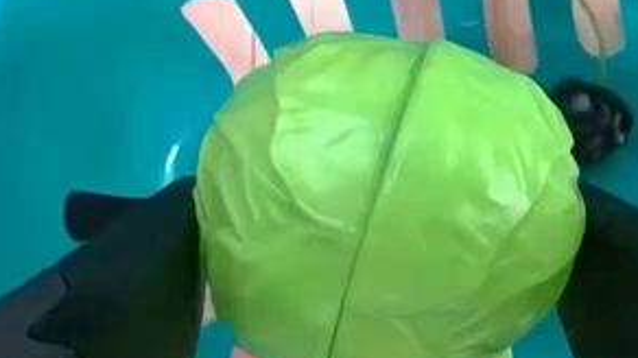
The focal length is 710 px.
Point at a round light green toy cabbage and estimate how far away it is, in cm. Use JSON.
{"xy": [394, 212], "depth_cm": 8.0}
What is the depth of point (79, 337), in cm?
6.1
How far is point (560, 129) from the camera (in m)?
0.092
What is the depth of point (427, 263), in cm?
8.1
